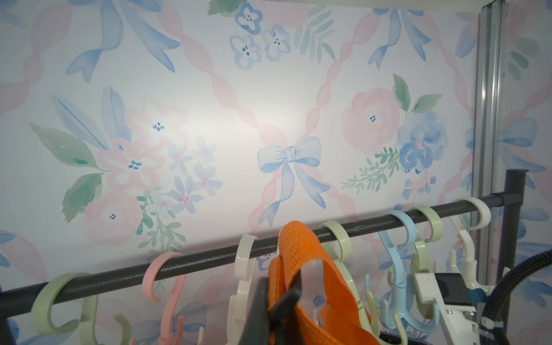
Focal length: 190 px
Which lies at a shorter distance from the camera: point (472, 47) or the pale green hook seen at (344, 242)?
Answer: pale green hook seen at (344, 242)
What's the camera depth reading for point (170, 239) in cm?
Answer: 35.8
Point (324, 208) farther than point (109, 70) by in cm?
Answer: 12.2
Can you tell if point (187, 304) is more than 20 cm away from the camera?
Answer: yes
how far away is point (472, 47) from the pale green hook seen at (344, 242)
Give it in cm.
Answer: 63.7
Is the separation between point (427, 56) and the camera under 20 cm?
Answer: no
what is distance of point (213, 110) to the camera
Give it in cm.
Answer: 35.9
